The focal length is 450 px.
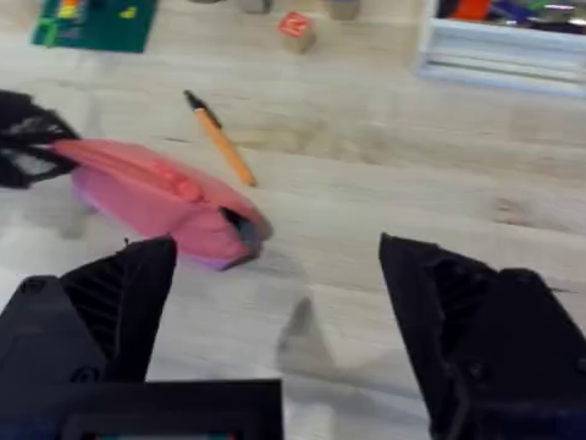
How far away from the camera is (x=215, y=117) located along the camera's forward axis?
0.514 meters

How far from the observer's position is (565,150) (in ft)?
1.525

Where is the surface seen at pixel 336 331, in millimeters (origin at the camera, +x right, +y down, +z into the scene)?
(42, 108, 437)

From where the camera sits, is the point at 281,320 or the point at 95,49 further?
the point at 95,49

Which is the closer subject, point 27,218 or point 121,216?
point 121,216

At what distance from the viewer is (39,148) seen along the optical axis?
1.361ft

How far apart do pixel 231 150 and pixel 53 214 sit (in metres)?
0.219

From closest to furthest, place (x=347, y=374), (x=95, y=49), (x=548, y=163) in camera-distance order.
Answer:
(x=347, y=374), (x=548, y=163), (x=95, y=49)

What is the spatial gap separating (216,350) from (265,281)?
83 mm

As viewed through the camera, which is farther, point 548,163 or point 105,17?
point 105,17

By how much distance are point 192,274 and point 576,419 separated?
0.403m

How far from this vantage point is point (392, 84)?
1.659 feet

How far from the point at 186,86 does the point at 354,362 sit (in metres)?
0.366

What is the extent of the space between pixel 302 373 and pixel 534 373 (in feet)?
1.128

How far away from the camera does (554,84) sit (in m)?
0.477

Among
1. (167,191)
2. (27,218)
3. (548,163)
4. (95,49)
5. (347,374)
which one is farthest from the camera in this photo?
(95,49)

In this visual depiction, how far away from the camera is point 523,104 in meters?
0.484

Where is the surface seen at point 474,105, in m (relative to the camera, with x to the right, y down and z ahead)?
(0.195, -0.124, 0.489)

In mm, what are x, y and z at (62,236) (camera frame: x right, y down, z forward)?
(-260, 19, 495)

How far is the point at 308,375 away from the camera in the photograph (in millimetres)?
429

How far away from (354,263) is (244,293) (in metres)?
0.116

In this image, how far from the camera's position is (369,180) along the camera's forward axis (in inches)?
18.77

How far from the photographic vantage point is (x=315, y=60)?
20.67 inches
